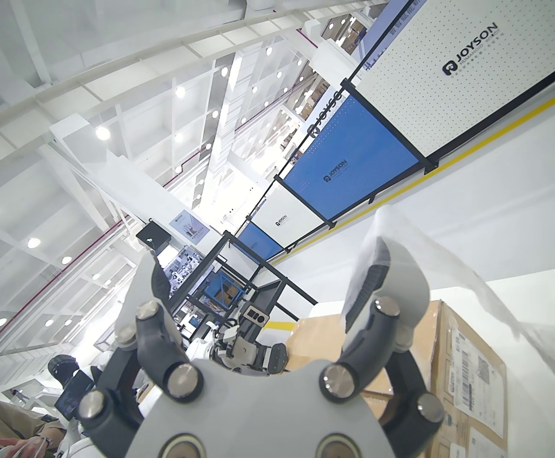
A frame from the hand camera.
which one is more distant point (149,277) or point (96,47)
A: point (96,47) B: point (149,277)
A
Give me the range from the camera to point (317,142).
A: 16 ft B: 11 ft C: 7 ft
C
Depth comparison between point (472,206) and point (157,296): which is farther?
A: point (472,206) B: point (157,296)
A
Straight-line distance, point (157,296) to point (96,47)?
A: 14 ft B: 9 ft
A
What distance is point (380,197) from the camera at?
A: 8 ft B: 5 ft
A
